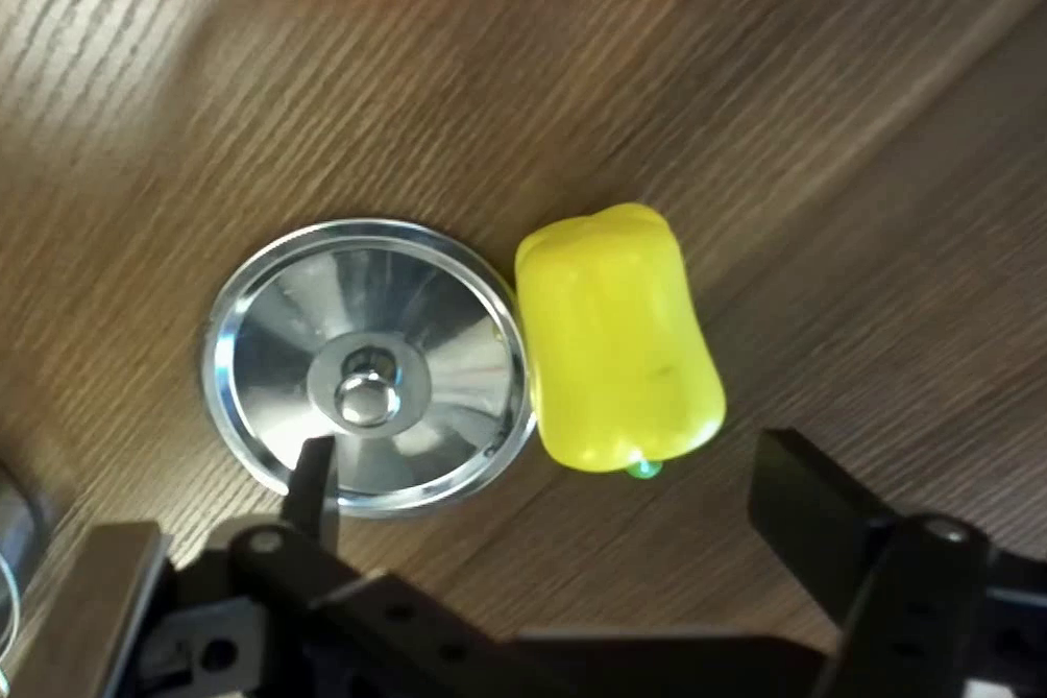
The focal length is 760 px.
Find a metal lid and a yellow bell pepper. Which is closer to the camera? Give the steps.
Metal lid: pixel (365, 351), depth ≈ 22.0 cm
Yellow bell pepper: pixel (625, 382), depth ≈ 18.4 cm
Comparison: 18.4 < 22.0
Closer to the camera: yellow bell pepper
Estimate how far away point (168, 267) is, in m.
0.21
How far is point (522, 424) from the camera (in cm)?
23.0
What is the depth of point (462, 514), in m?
0.25
